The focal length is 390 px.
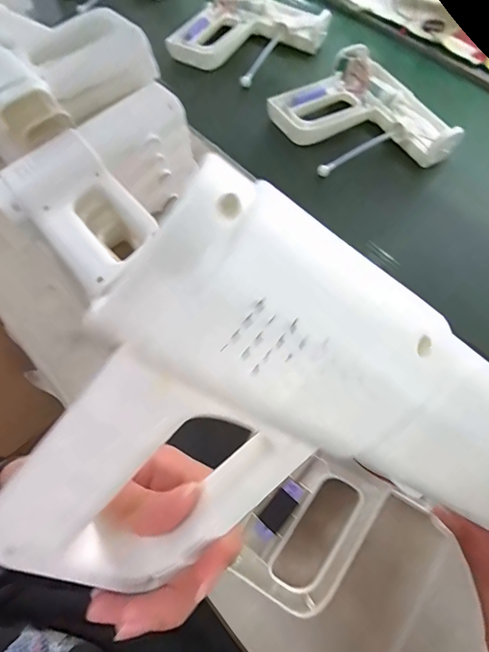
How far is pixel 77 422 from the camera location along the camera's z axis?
15.1cm

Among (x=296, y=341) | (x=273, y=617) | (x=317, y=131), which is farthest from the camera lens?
(x=317, y=131)

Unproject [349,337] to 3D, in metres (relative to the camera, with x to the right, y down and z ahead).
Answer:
(0.031, 0.003, 0.115)

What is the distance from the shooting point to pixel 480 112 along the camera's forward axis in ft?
2.143

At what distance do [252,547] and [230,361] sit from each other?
26.8cm

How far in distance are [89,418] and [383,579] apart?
29.8 centimetres

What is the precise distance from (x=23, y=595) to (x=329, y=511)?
1.023 ft

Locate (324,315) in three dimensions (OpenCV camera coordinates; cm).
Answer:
(2.3, -0.3, 11.3)

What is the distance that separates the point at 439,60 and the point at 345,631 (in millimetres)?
795

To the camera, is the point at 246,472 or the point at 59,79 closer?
the point at 246,472

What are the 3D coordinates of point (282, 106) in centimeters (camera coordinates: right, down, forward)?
(5.5, -31.2, 55.5)

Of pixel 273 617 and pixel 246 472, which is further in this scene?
pixel 273 617

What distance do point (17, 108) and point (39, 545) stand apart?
38.8cm

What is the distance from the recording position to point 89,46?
40.6cm

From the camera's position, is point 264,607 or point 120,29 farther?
point 120,29

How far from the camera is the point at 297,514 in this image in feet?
1.053

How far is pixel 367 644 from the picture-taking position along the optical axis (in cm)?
30.2

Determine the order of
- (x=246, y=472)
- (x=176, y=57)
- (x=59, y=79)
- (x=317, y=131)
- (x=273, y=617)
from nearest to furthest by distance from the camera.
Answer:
(x=246, y=472) < (x=273, y=617) < (x=59, y=79) < (x=317, y=131) < (x=176, y=57)

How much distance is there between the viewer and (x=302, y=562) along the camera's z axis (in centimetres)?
33.0

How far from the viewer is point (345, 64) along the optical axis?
579 millimetres

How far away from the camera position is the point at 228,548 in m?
0.175

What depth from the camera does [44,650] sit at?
0.314 meters

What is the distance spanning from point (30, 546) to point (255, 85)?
656 mm
